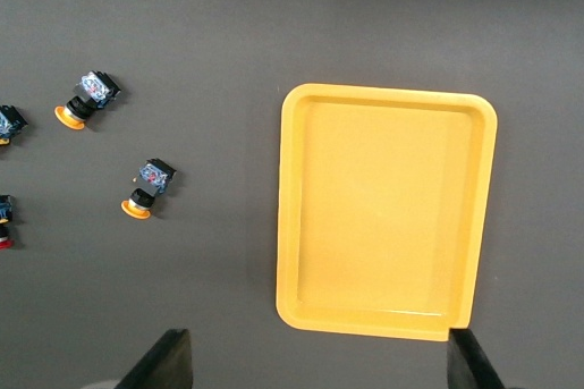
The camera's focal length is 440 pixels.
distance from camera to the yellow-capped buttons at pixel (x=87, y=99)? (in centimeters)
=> 57.7cm
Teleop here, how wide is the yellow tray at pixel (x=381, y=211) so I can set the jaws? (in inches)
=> 10.6in
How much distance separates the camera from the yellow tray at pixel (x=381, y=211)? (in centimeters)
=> 59.7cm
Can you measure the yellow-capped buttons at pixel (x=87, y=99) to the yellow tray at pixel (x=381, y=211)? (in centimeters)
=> 41.9cm
